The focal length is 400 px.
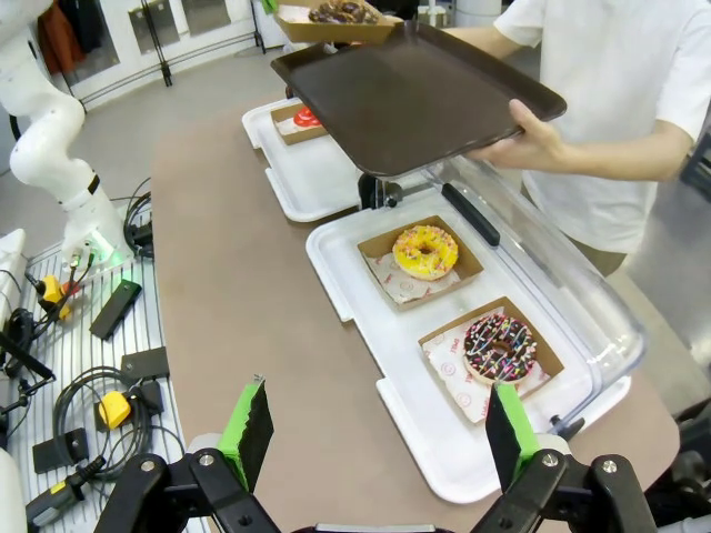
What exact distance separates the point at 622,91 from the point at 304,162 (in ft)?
1.937

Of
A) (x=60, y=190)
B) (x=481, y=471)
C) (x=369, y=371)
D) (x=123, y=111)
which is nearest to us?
(x=481, y=471)

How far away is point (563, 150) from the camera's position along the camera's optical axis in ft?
1.359

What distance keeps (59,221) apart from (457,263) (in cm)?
263.1

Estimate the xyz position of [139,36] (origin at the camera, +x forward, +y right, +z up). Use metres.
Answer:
(2.799, -2.005, 2.162)

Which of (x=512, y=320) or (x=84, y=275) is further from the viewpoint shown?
(x=84, y=275)

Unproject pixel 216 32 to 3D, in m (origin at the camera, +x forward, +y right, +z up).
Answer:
(3.109, -1.350, 2.254)

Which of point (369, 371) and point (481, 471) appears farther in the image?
point (369, 371)

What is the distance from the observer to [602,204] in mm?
618

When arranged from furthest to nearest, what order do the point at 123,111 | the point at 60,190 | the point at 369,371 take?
the point at 123,111, the point at 60,190, the point at 369,371

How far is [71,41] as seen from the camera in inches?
95.41

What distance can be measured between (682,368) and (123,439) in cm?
190.2

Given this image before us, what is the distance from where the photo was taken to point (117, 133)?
102.96 inches

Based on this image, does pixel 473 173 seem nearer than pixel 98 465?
Yes

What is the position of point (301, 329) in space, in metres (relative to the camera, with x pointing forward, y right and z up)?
(0.549, -0.083, -0.074)

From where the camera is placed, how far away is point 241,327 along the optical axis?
55.7 cm

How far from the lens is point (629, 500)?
0.069 m

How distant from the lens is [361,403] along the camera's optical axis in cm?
47.6

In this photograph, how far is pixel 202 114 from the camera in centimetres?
257.3

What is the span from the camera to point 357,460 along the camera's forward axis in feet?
1.421

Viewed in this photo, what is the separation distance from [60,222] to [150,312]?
2.064 m

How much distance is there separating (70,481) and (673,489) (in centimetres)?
154.2

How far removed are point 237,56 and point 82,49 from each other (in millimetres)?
1507
